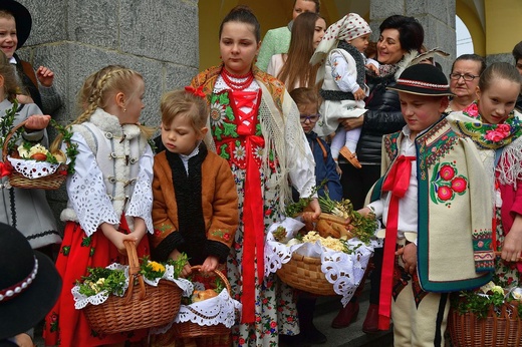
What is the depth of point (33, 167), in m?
3.146
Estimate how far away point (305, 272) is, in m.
3.756
